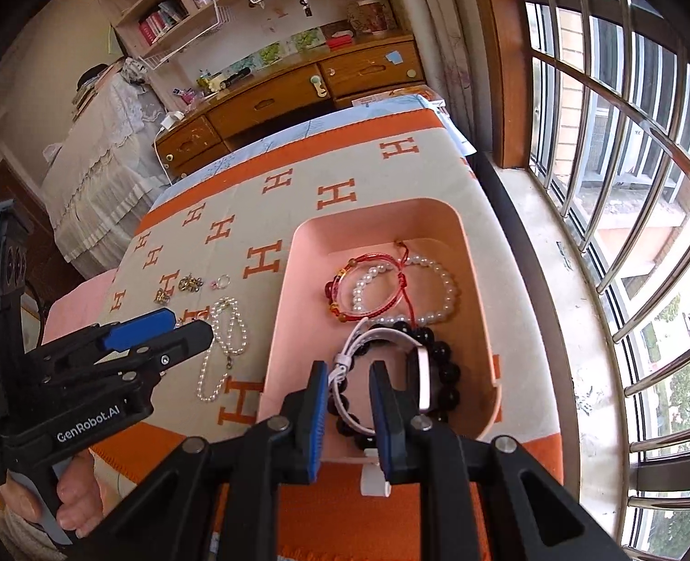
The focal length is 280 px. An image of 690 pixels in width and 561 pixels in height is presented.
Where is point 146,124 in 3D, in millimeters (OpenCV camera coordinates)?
(-991, -798, 978)

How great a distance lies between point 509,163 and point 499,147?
0.06 m

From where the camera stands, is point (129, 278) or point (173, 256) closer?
point (173, 256)

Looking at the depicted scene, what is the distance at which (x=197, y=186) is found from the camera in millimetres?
497

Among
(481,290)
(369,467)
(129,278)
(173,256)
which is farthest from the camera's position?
(129,278)

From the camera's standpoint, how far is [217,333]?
255mm

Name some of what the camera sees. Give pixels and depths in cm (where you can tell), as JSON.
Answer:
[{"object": "pink watch", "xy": [393, 347], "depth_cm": 18.5}, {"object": "pink tray", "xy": [463, 264]}]

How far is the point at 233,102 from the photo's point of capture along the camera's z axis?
856 millimetres

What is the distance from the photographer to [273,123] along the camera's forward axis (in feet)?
3.18

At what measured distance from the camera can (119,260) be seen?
1.41m

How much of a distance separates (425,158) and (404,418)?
30.0 centimetres

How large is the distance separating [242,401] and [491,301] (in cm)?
21.0

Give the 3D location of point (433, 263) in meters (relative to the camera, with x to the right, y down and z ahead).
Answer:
(0.068, -0.014, 0.208)

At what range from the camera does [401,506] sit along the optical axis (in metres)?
0.13

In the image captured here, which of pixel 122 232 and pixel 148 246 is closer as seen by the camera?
pixel 148 246

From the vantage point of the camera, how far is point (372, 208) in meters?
0.21

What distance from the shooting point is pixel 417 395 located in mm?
146

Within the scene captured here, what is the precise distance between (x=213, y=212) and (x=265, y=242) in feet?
0.54
